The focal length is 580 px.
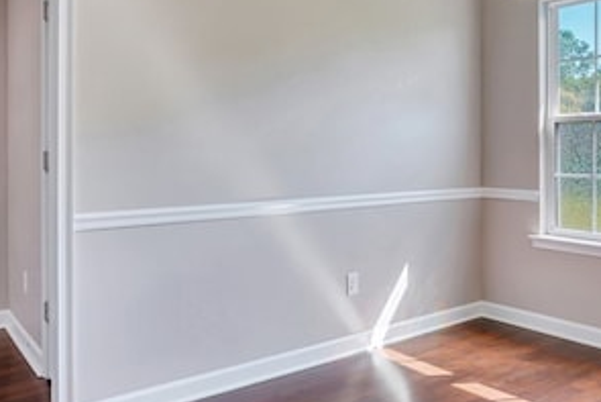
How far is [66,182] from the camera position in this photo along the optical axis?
2612 millimetres

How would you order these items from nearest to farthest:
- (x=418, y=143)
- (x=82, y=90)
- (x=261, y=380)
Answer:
1. (x=82, y=90)
2. (x=261, y=380)
3. (x=418, y=143)

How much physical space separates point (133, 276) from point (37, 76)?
1320 mm

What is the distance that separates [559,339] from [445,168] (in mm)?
1313

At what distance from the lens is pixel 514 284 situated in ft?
12.9

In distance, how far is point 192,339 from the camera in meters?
2.99

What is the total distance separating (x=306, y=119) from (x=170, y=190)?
2.82 ft

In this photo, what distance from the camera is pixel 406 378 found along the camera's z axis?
124 inches

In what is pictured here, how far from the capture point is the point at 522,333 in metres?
3.76

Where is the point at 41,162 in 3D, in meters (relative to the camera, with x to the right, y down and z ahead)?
(-1.37, -0.23, 3.32)

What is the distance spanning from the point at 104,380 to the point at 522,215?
8.86 ft

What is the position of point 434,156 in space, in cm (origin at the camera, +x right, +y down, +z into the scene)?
(93, -31, 386)

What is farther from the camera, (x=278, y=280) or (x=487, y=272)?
(x=487, y=272)

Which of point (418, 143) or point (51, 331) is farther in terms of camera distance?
point (418, 143)

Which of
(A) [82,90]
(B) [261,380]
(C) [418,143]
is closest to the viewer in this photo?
(A) [82,90]

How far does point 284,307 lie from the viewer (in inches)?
129

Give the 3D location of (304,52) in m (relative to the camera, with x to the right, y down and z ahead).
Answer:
(0.04, -0.84, 3.21)

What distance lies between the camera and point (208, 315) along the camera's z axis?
3026 millimetres

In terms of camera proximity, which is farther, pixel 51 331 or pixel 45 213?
pixel 45 213

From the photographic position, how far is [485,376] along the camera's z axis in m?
3.10

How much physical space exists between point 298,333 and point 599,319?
1821mm

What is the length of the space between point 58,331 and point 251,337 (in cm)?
94

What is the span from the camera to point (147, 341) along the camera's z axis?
2.87 m
